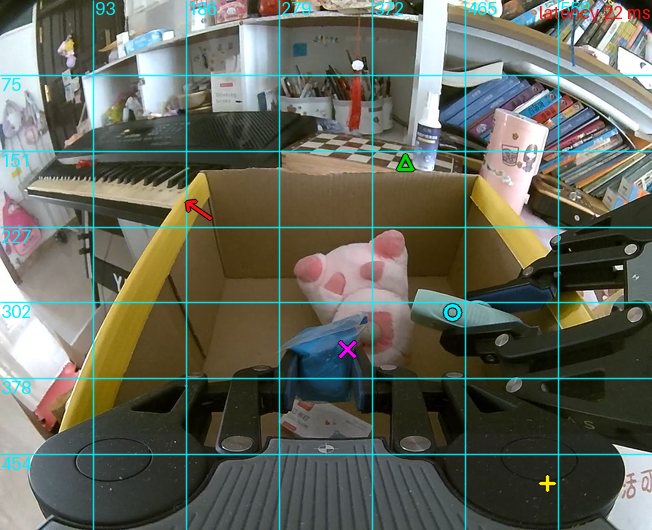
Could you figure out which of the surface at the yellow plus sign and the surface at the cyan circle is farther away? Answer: the surface at the cyan circle
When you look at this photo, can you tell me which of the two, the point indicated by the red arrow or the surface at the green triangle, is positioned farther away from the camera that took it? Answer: the surface at the green triangle
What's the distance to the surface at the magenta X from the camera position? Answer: 13.5 cm
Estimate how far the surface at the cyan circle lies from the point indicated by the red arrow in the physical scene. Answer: 18.3 cm
